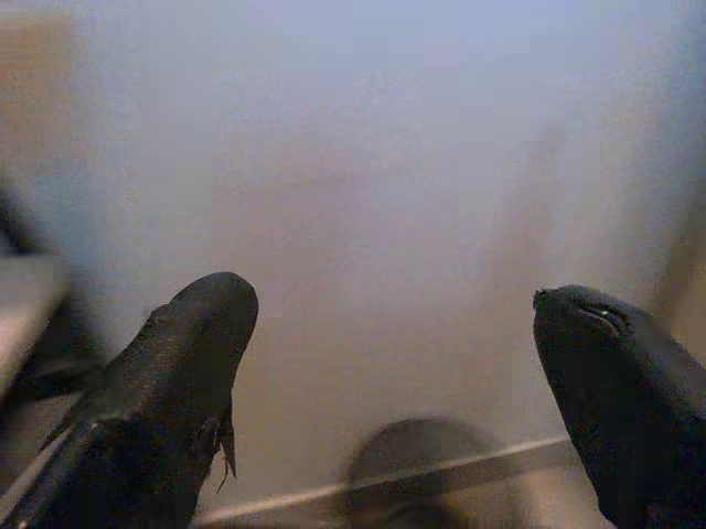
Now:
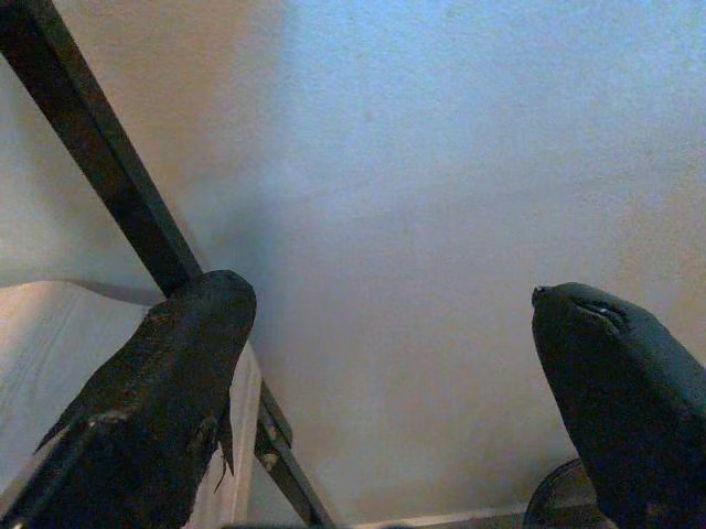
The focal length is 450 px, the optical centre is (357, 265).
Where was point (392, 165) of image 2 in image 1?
[141, 173]
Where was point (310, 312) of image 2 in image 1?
[110, 290]
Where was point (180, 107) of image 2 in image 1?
out of view
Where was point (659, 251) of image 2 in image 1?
[362, 236]
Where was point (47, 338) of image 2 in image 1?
out of view
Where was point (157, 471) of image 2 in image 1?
on the gripper
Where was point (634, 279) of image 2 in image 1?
[354, 259]
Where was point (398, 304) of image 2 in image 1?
[180, 282]
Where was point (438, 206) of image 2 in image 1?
[184, 202]
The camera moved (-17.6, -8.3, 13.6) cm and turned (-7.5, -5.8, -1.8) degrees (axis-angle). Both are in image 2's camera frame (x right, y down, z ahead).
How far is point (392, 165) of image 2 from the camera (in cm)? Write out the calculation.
Same point in image 1: (141, 173)
Lens distortion: small
With the camera's turn undone = (141, 173) rotated by (7.5, 5.8, 1.8) degrees = (192, 109)
Shift in x = 192 − 392 = -200 px
Pixels from centre = 192 − 357 = -165 px
Depth = (focal length × move right − pixels from centre × move ahead) ÷ shift = (450 × (-17.6) − (-165) × 13.6) ÷ (-200) = (-7920 − (-2244)) ÷ (-200) = -5676 ÷ (-200) = 28.4 cm
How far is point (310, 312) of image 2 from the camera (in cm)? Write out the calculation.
Same point in image 1: (110, 290)
Lens distortion: small
With the camera's turn undone = (110, 290) rotated by (7.5, 5.8, 1.8) degrees = (166, 224)
Shift in x = 166 − 310 = -144 px
Pixels from centre = 166 − 357 = -191 px
Depth = (focal length × move right − pixels from centre × move ahead) ÷ shift = (450 × (-17.6) − (-191) × 13.6) ÷ (-144) = (-7920 − (-2597.6)) ÷ (-144) = -5322.4 ÷ (-144) = 37.0 cm
